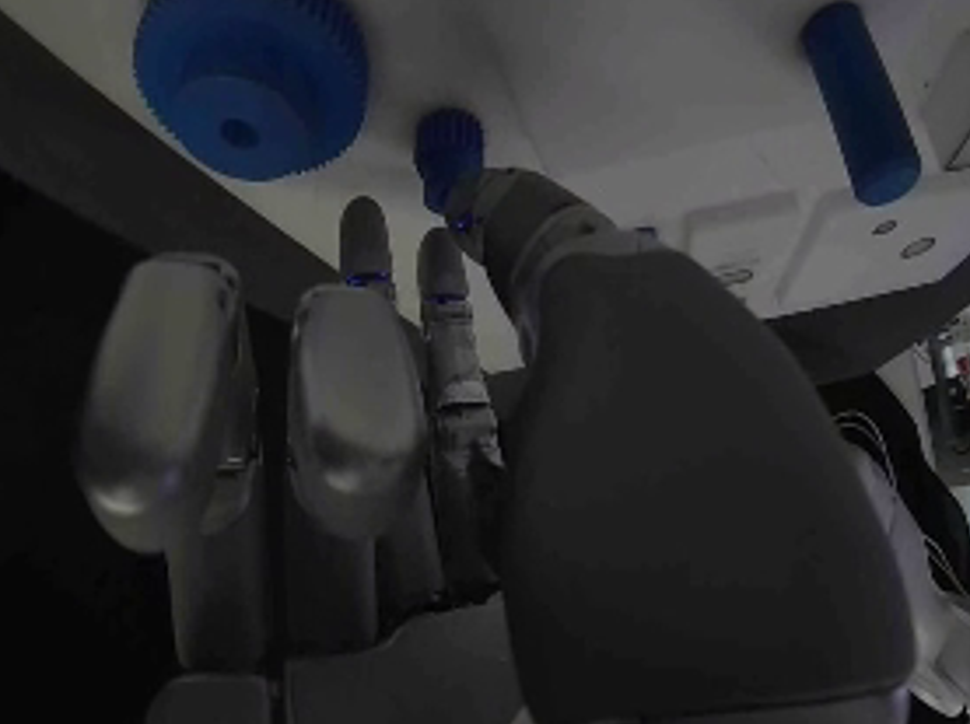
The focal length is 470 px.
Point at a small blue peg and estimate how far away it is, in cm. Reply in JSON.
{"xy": [449, 148], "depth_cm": 13.1}
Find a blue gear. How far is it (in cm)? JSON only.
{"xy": [253, 50], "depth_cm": 8.9}
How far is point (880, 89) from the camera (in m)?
0.080
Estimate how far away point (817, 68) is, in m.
0.091
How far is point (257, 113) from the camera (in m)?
0.098
